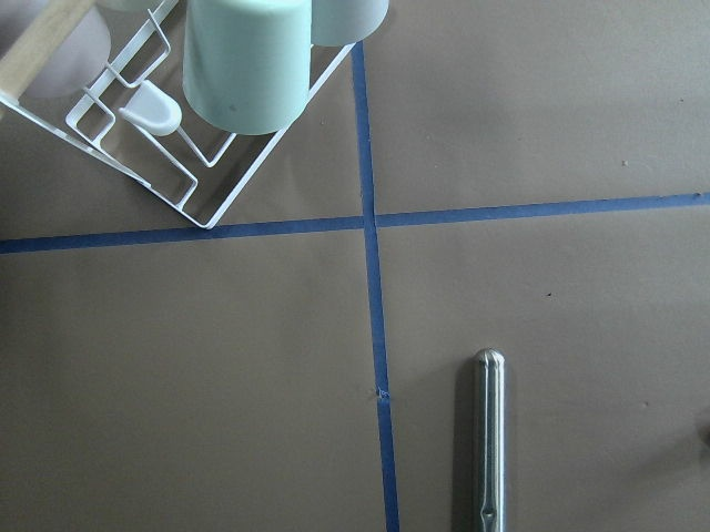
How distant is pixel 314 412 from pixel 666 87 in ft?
1.241

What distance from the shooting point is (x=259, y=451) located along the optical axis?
386mm

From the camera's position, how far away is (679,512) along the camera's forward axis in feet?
1.314

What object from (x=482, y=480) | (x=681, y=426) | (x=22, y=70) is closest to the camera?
(x=22, y=70)

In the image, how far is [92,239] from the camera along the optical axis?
1.262 feet

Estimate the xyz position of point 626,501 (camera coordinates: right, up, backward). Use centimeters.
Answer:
(21.0, -18.1, -39.9)

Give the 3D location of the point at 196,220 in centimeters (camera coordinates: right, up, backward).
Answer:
(-11.9, 3.7, -38.8)

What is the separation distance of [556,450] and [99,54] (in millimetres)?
419

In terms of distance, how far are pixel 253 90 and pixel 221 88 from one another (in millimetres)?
17

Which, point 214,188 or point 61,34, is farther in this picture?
point 214,188

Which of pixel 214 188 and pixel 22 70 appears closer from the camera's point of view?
pixel 22 70

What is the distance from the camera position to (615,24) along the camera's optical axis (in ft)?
1.346

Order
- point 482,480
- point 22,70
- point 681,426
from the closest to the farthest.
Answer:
1. point 22,70
2. point 482,480
3. point 681,426

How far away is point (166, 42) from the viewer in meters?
0.379

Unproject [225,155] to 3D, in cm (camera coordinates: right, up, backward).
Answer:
(-9.8, 8.6, -39.0)

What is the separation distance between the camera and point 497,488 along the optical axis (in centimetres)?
37.6

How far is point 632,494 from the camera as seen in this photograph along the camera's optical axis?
15.72 inches

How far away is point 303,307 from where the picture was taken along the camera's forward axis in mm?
391

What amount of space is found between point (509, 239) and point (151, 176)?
10.90 inches

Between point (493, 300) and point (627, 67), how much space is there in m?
0.216

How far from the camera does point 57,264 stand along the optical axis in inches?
15.06

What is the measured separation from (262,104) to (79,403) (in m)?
0.262
